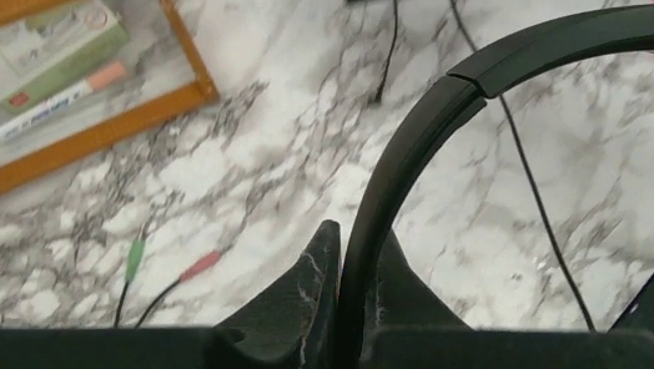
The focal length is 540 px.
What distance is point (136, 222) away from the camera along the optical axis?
0.47 metres

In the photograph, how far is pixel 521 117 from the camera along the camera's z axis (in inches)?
19.73

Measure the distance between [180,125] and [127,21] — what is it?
109mm

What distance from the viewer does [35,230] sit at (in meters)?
0.47

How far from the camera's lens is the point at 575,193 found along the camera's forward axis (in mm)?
489

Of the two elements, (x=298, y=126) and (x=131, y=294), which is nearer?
(x=131, y=294)

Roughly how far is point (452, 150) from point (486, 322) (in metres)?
0.16

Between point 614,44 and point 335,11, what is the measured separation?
44.6cm

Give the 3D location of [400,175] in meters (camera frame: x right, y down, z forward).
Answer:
(0.014, -0.002, 0.099)

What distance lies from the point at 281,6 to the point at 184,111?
13.8 cm

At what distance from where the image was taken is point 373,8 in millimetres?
517

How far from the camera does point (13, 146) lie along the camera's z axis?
1.537 ft

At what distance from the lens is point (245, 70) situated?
1.643ft

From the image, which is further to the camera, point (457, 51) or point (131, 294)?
point (457, 51)

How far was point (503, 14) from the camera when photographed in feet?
1.71

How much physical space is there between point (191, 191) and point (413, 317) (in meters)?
0.42

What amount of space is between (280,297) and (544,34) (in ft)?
0.21

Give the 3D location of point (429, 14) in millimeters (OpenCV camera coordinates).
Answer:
(101, -167, 517)

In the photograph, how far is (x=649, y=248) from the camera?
1.577 feet

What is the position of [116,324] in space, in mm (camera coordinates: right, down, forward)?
(-167, 112, 458)
